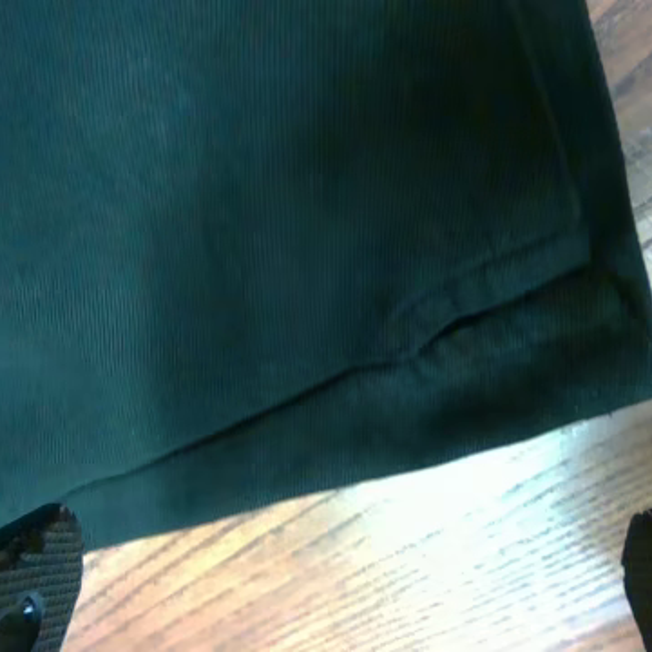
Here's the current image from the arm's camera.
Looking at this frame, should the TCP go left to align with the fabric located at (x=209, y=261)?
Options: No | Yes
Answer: Yes
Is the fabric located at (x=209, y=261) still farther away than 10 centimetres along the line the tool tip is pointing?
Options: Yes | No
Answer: No
